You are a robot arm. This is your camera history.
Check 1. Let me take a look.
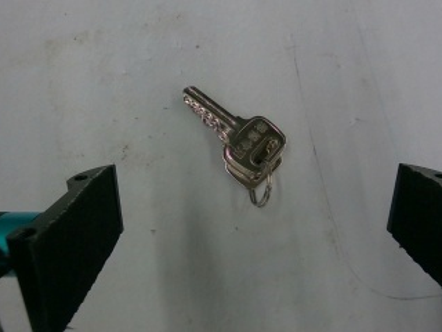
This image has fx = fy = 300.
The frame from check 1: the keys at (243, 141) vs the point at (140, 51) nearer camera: The keys at (243, 141).
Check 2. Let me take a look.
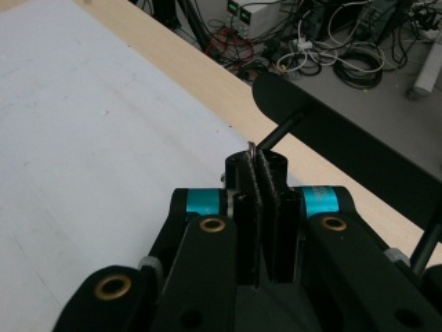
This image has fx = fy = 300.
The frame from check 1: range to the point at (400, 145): 5 inches.
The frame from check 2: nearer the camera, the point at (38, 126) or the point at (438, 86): The point at (38, 126).
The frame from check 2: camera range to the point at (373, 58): 54 inches.
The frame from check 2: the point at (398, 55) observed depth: 57 inches.
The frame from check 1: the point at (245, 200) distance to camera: 5 inches.
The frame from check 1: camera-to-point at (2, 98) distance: 6 inches.
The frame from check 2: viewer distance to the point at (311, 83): 53 inches.
